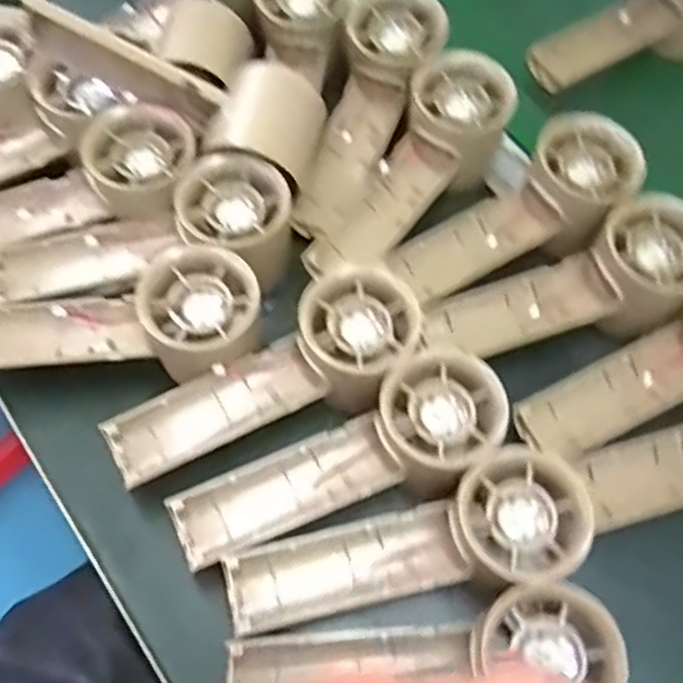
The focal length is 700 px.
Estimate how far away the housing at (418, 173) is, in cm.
38.5
